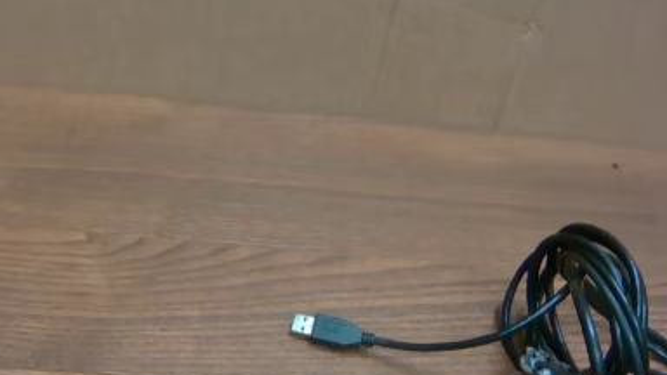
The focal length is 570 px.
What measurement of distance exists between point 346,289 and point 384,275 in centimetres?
3.5

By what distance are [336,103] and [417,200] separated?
18.0 cm

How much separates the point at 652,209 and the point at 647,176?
76mm

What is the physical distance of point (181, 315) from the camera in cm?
33.0

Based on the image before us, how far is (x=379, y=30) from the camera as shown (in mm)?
596

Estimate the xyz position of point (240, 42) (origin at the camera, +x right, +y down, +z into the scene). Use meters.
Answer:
(-0.098, -0.151, 0.579)

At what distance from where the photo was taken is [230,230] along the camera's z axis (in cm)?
41.4

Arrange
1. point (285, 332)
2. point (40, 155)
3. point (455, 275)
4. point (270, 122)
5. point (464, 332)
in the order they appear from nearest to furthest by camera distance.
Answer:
point (285, 332), point (464, 332), point (455, 275), point (40, 155), point (270, 122)

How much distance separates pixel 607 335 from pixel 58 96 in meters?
0.525

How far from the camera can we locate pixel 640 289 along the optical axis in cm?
29.8

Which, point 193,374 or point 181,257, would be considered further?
point 181,257

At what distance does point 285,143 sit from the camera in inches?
21.85

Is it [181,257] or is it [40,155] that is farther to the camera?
[40,155]

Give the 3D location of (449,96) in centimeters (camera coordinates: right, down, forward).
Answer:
(12.4, -10.1, 64.6)

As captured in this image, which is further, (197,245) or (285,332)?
(197,245)

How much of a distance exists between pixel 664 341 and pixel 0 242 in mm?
434

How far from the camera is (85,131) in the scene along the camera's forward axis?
50.5cm

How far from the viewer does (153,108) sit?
0.572m

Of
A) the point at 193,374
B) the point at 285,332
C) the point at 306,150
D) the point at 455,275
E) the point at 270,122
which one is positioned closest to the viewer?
the point at 193,374

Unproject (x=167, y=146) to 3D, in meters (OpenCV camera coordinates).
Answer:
(-0.154, -0.038, 0.507)

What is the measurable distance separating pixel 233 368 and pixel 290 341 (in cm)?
4.1

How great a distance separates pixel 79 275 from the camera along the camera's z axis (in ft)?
1.116

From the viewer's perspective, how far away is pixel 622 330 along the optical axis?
28.2 centimetres
